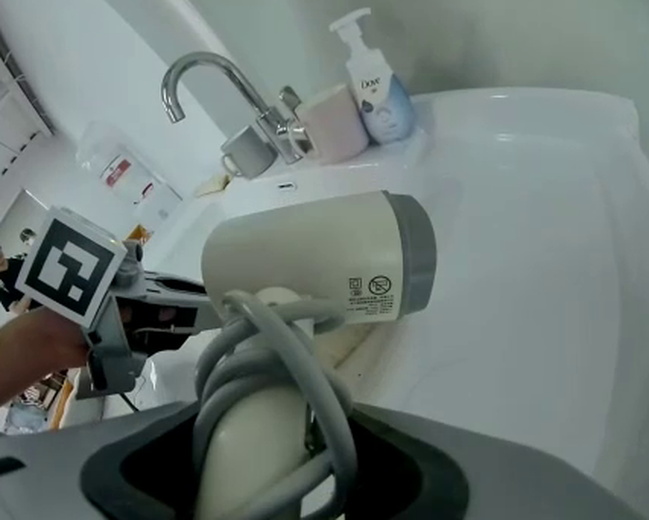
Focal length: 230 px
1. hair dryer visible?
Yes.
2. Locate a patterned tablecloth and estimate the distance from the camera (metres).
I can't spot any patterned tablecloth.
